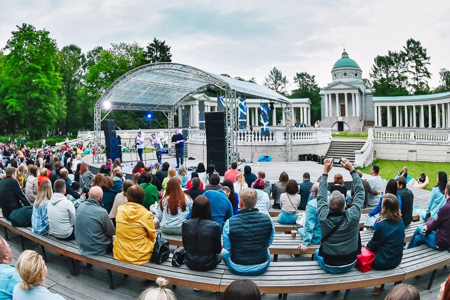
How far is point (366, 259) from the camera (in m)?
4.074
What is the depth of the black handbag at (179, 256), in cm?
425.8
